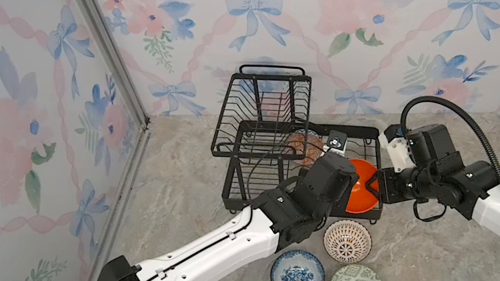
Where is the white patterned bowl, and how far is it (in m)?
(344, 241), 0.948 m
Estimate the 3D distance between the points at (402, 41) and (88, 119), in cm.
85.1
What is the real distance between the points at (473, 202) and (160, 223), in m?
0.765
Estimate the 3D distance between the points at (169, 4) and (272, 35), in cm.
26.9
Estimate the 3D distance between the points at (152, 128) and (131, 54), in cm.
24.4
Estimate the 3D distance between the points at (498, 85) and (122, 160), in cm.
116.1
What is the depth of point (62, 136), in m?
0.859
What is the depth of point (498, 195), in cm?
54.4
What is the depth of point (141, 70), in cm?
112.4
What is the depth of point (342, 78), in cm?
115.7
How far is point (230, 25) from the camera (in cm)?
101.9
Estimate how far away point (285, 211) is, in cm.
55.2
